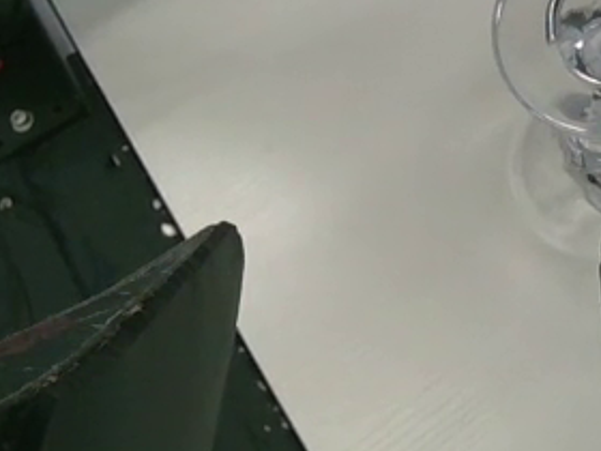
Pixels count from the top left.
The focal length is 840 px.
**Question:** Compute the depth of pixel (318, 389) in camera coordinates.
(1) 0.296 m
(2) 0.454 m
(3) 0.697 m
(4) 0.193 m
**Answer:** (2)

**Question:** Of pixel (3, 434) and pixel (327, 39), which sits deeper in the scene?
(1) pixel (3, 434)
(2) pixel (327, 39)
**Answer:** (2)

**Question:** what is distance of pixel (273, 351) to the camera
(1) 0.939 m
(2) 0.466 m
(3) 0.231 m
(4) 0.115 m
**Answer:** (2)

